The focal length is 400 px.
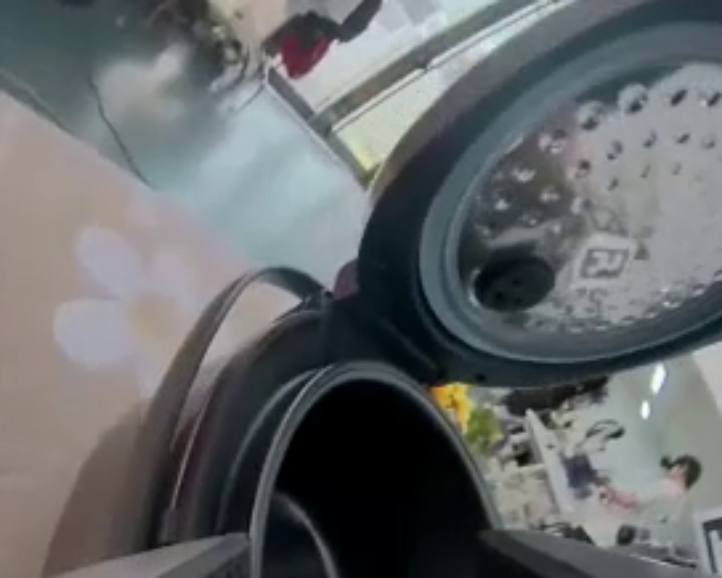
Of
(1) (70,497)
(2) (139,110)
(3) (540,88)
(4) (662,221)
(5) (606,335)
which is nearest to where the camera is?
(3) (540,88)

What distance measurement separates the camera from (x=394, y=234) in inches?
6.45

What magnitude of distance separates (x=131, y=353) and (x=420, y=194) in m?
0.258

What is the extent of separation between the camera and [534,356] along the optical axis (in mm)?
258

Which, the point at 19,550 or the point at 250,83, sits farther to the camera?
the point at 250,83

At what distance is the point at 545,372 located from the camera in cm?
26.7

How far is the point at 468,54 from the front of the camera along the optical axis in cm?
312.1

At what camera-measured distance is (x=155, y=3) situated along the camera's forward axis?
2022 mm

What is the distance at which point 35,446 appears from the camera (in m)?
0.197

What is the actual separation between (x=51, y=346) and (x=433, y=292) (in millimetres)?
255

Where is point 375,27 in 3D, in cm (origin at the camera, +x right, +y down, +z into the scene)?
(10.3, -200.2, 285.8)

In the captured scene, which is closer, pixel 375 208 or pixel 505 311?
pixel 375 208

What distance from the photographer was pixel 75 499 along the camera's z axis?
0.201 metres

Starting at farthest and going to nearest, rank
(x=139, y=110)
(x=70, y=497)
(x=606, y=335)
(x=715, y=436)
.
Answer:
(x=715, y=436) > (x=139, y=110) > (x=606, y=335) > (x=70, y=497)

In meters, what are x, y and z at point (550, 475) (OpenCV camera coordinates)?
(1.075, 1.035, 1.982)

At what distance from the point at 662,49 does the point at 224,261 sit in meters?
0.425

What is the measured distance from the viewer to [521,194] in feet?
0.578

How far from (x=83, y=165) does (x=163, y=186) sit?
4.548 feet

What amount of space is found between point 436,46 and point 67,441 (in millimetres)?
3592

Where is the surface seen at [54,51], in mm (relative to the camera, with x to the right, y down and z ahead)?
(-1193, -971, 1283)

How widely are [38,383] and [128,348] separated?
7.9 cm

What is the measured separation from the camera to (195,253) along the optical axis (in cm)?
41.0

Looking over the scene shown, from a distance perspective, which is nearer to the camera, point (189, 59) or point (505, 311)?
point (505, 311)
